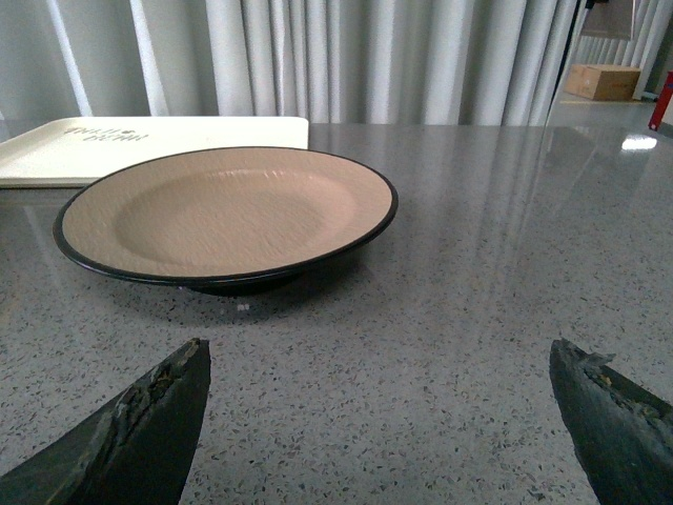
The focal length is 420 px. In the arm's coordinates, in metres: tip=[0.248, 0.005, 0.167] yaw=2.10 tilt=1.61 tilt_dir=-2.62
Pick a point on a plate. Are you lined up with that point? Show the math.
Plate: pixel (208, 220)
Spot straight below the gripper: below the image
Gap right in the image ≈ -0.106 m
Gap up in the image ≈ 0.215 m
Image right, in the arm's axes = (cos(yaw), sin(yaw)) = (cos(2.10), sin(2.10)) = (-0.505, 0.863)
Image up, in the arm's axes = (-sin(yaw), cos(yaw)) = (-0.863, -0.505)
Move = gap right × image right + gap up × image up = -0.106 × (-0.505, 0.863) + 0.215 × (-0.863, -0.505) = (-0.132, -0.200) m
Target = tip + move = (0.248, 0.005) + (-0.132, -0.200) = (0.116, -0.195) m
Length of the move = √((-0.132)² + (-0.200)²) = 0.240 m
Lined up (within 0.02 m)? 0.240 ≥ 0.02, so no
